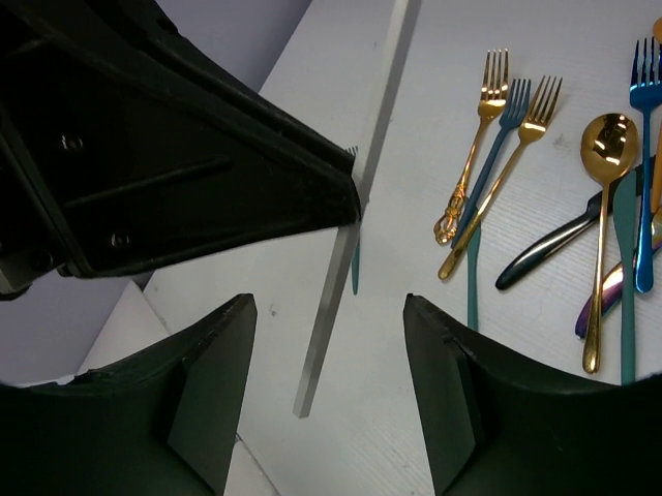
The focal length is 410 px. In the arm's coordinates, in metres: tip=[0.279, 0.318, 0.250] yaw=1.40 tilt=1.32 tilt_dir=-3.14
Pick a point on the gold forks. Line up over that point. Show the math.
Gold forks: pixel (486, 114)
Spot straight below the gripper: (500, 369)
Error right in the picture ≈ 0.028 m, after correcting for the viewing angle (in raw pixels, the point is left of the landing spot)
Error up in the picture ≈ 0.249 m
Picture right, in the arm's axes = (cos(yaw), sin(yaw)) = (cos(1.40), sin(1.40)) = (0.170, 0.985)
Picture up, in the arm's axes = (-sin(yaw), cos(yaw)) = (-0.985, 0.170)
Move = error right * picture right + error up * picture up = 0.028 * (0.170, 0.985) + 0.249 * (-0.985, 0.170) = (-0.241, 0.070) m
Goal = tip + move = (0.279, 0.318) + (-0.241, 0.070) = (0.038, 0.388) m
Length of the move = sqrt((-0.241)^2 + 0.070^2) = 0.251 m
Lined up before moving (within 0.02 m)? 0.251 >= 0.02, so no
